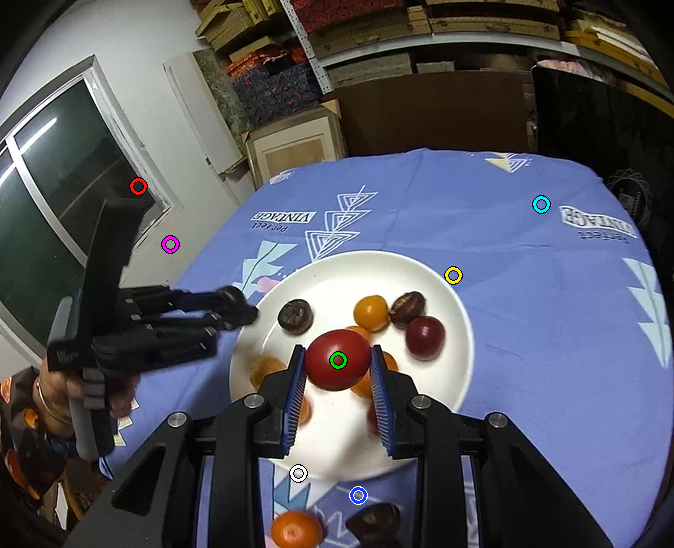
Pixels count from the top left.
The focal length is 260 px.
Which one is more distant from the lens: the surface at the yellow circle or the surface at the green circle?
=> The surface at the yellow circle
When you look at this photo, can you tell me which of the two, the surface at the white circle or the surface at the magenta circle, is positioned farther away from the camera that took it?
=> The surface at the magenta circle
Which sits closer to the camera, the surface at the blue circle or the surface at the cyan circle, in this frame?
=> The surface at the blue circle
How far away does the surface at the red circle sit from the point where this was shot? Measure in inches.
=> 38.9 inches
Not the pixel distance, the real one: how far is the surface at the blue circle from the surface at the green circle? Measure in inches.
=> 6.7 inches
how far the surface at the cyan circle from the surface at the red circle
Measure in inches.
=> 62.7 inches
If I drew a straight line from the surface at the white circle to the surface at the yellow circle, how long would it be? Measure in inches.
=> 10.5 inches
